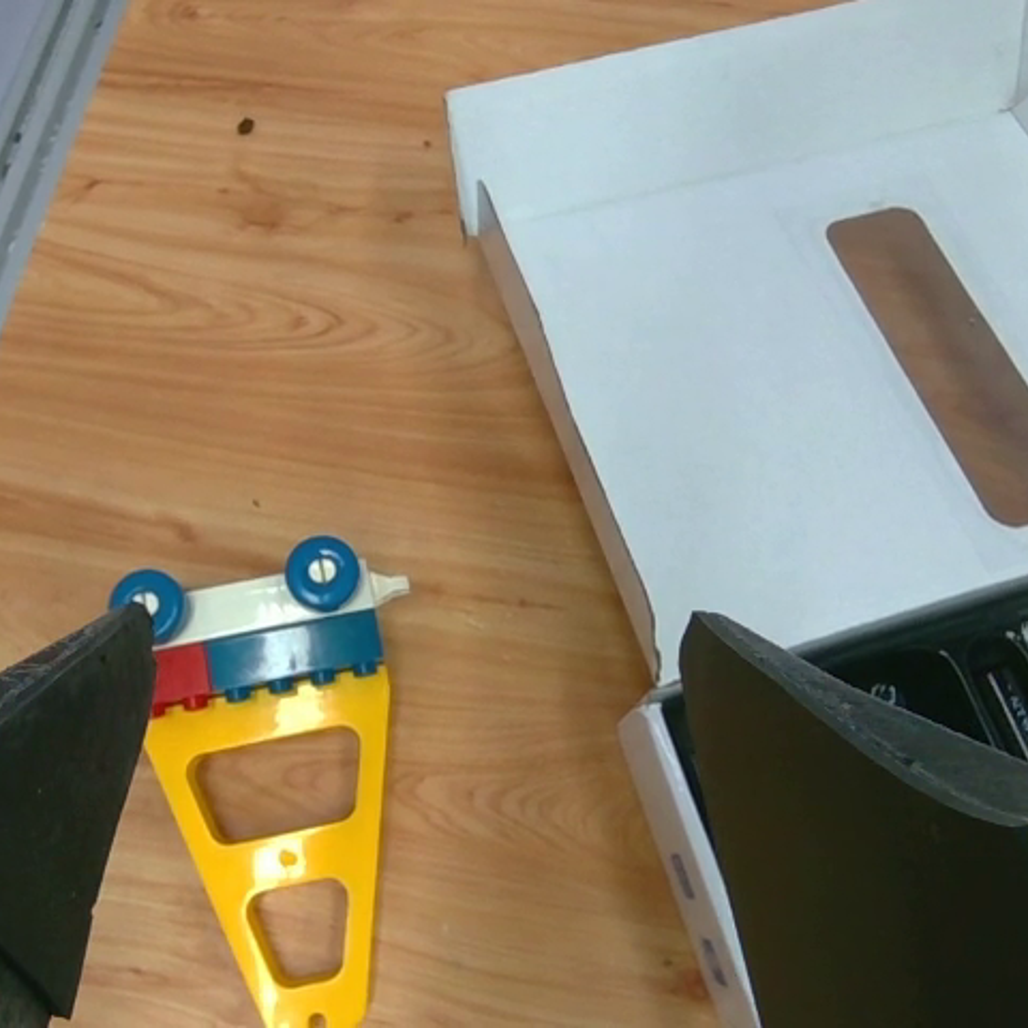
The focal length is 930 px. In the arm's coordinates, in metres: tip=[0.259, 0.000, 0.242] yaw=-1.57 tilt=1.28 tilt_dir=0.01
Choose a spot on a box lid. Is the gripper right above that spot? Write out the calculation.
Box lid: at (986, 116)
Going straight down, the gripper lands at: (427, 793)
Error right in the image ≈ 0.254 m
Error up in the image ≈ 0.293 m
Image right, in the arm's axes = (cos(yaw), sin(yaw)) = (cos(-1.57), sin(-1.57)) = (0.001, -1.000)
Image up, in the arm's axes = (-sin(yaw), cos(yaw)) = (1.000, 0.001)
Move = error right · image right + error up · image up = 0.254 · (0.001, -1.000) + 0.293 · (1.000, 0.001) = (0.293, -0.254) m
Target = tip + move = (0.259, 0.000) + (0.293, -0.254) = (0.552, -0.254) m
Length of the move = √(0.293² + (-0.254)²) = 0.388 m
Lined up (within 0.02 m)? 0.388 ≥ 0.02, so no
